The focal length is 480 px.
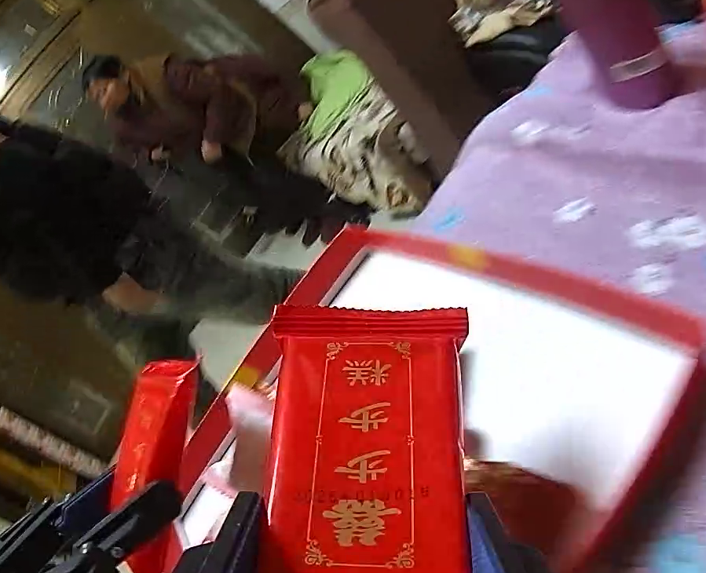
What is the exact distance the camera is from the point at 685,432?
0.482 feet

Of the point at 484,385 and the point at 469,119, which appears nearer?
the point at 484,385

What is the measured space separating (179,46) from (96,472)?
2.852 metres

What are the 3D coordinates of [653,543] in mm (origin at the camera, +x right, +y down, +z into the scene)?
(109, 86, 129)

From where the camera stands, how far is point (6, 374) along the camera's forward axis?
247.6cm

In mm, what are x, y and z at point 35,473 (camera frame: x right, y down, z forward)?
(-2069, 1098, 2452)

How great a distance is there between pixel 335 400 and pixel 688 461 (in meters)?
0.134

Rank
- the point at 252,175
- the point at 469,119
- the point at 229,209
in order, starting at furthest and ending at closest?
the point at 229,209 > the point at 252,175 > the point at 469,119

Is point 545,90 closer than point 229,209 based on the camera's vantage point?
Yes

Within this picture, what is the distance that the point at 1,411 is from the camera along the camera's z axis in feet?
7.916

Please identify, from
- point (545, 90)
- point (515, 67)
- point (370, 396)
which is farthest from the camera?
point (515, 67)

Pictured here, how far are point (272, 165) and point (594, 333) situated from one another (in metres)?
2.390

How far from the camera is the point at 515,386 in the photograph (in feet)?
0.680

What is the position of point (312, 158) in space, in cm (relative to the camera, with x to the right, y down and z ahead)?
(-18.3, -58.6, 214.8)

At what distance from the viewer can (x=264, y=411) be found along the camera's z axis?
237 millimetres

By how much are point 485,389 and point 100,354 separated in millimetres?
3100

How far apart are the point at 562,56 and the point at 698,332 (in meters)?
0.327

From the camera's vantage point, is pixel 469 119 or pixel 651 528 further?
pixel 469 119

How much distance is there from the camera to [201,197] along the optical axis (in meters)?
2.970

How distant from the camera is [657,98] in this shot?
25.9 cm

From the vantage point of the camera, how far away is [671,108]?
9.85 inches

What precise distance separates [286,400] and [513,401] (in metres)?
0.119

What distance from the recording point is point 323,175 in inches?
86.60
